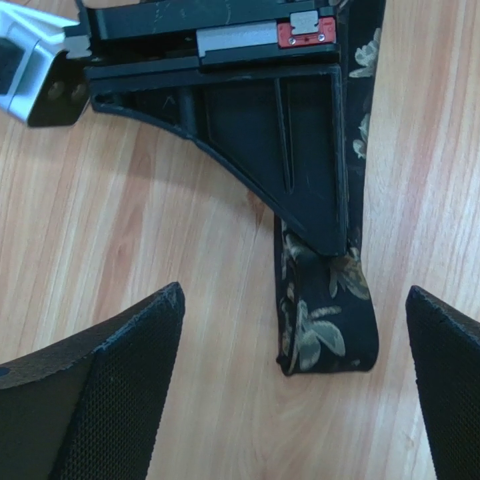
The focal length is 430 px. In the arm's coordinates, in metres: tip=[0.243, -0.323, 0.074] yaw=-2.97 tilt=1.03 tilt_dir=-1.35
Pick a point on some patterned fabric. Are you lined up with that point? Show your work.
Patterned fabric: pixel (327, 315)
Going straight down, the gripper lands at: (300, 301)
Gap right in the picture: about 0.011 m
Gap up in the picture: about -0.006 m
Picture right, in the arm's axes = (cos(yaw), sin(yaw)) = (cos(-2.97), sin(-2.97)) = (-0.985, -0.171)
Picture up, in the arm's axes = (-sin(yaw), cos(yaw)) = (0.171, -0.985)
Move = gap right * picture right + gap up * picture up = 0.011 * (-0.985, -0.171) + (-0.006) * (0.171, -0.985) = (-0.012, 0.004) m
Goal = tip + move = (0.243, -0.323) + (-0.012, 0.004) = (0.231, -0.319) m
Length of the move = sqrt((-0.012)^2 + 0.004^2) = 0.013 m
Lined up (within 0.02 m)? 0.013 < 0.02, so yes
